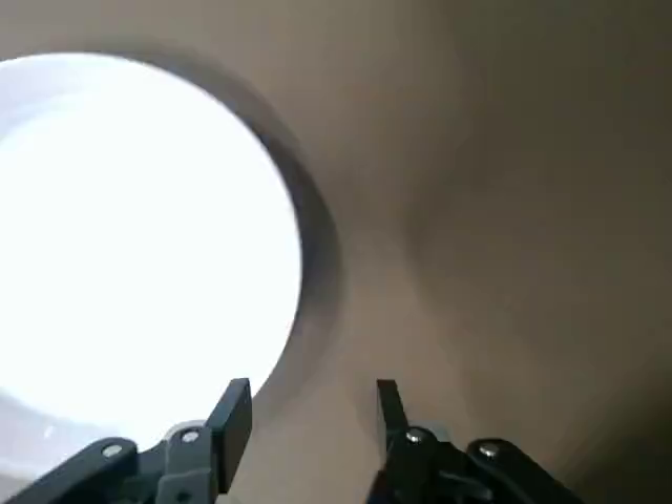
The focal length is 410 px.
> Compare the white plate at (147, 252) with the spot at pixel (561, 29): which one is closer to the camera?
The white plate at (147, 252)
> Range to the spot at pixel (318, 102) (mm)?
206 millimeters
> So how far away from us is the spot at pixel (585, 264) in this picture (mm)?
234 millimeters
